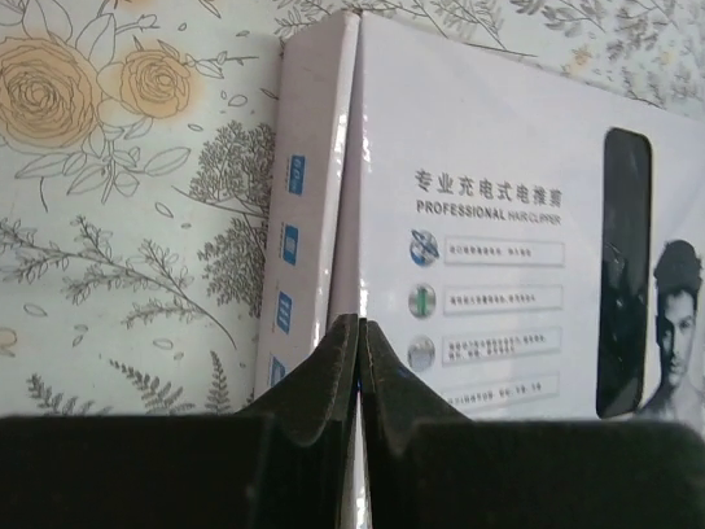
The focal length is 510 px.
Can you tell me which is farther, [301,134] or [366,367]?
[301,134]

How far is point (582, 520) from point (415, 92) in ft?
0.589

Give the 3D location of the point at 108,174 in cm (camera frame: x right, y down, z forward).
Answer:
(-9.7, -3.6, 20.3)

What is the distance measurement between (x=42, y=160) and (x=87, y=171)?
0.051 feet

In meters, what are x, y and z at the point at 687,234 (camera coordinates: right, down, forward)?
(0.200, -0.018, 0.297)

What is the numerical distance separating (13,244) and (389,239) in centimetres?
14.1

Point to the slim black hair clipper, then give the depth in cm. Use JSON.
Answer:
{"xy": [625, 276], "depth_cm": 26.3}

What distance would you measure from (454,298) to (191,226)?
0.117 metres

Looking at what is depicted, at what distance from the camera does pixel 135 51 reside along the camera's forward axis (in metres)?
0.199

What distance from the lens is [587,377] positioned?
24.9 cm

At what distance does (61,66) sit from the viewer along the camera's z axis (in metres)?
0.188

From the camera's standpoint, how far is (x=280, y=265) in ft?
0.731

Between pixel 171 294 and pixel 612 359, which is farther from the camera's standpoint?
pixel 612 359

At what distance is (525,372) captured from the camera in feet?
0.737

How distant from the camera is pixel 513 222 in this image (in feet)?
0.718

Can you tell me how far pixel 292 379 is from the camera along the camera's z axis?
0.314ft

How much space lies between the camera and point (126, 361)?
22.0 cm

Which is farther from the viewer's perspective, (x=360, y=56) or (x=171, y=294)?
(x=171, y=294)
